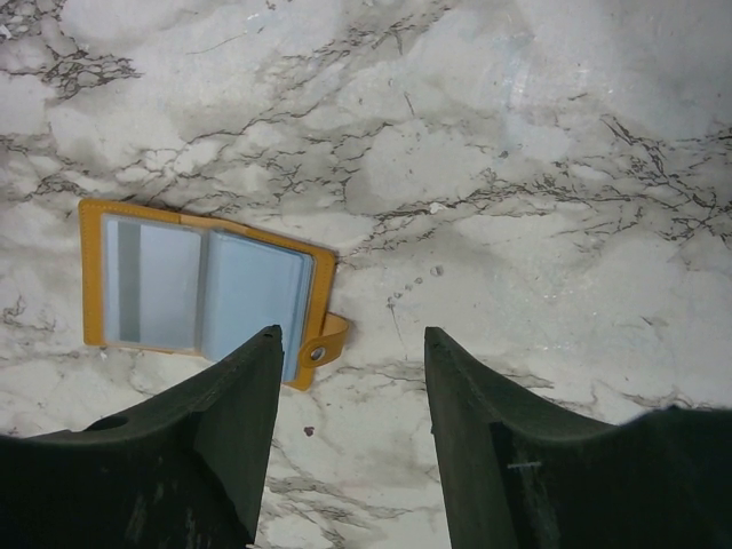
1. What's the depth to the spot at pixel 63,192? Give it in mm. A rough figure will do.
approximately 300 mm
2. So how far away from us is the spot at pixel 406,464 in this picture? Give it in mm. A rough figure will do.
approximately 318 mm
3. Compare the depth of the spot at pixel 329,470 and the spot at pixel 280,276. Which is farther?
the spot at pixel 329,470
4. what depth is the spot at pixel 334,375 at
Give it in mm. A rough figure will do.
approximately 305 mm
